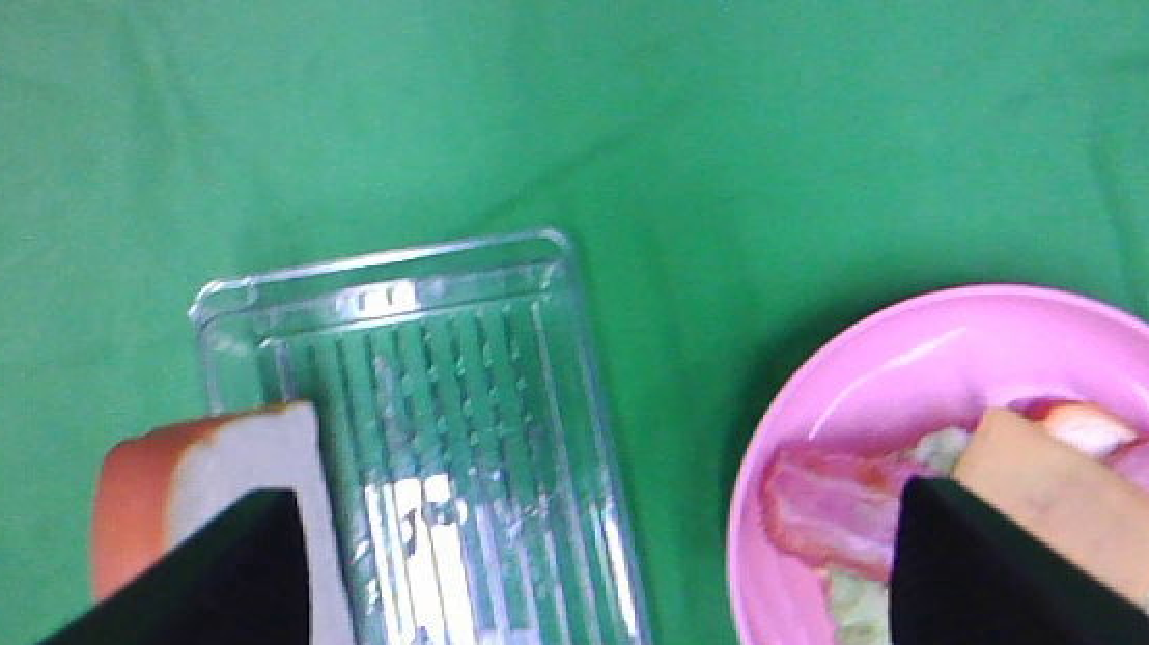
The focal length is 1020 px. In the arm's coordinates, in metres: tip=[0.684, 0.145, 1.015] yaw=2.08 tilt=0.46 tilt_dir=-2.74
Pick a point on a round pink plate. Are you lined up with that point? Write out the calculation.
Round pink plate: at (913, 372)
Going straight down, the gripper lands at: (540, 436)
Error right in the image ≈ 0.146 m
Error up in the image ≈ 0.027 m
Image right, in the arm's axes = (cos(yaw), sin(yaw)) = (cos(2.08), sin(2.08)) = (-0.487, 0.873)
Image up, in the arm's axes = (-sin(yaw), cos(yaw)) = (-0.873, -0.487)
Move = error right × image right + error up × image up = 0.146 × (-0.487, 0.873) + 0.027 × (-0.873, -0.487) = (-0.095, 0.114) m
Goal = tip + move = (0.684, 0.145) + (-0.095, 0.114) = (0.589, 0.259) m
Distance to move = √((-0.095)² + 0.114²) = 0.148 m
Lined up (within 0.02 m)? 0.148 ≥ 0.02, so no
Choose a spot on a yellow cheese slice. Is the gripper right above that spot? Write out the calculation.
Yellow cheese slice: at (1083, 509)
Going straight down, the gripper lands at: (540, 436)
Error right in the image ≈ 0.196 m
Error up in the image ≈ -0.021 m
Image right, in the arm's axes = (cos(yaw), sin(yaw)) = (cos(2.08), sin(2.08)) = (-0.487, 0.873)
Image up, in the arm's axes = (-sin(yaw), cos(yaw)) = (-0.873, -0.487)
Move = error right × image right + error up × image up = 0.196 × (-0.487, 0.873) + (-0.021) × (-0.873, -0.487) = (-0.077, 0.181) m
Goal = tip + move = (0.684, 0.145) + (-0.077, 0.181) = (0.607, 0.326) m
Distance to move = √((-0.077)² + 0.181²) = 0.197 m
Lined up (within 0.02 m)? 0.197 ≥ 0.02, so no
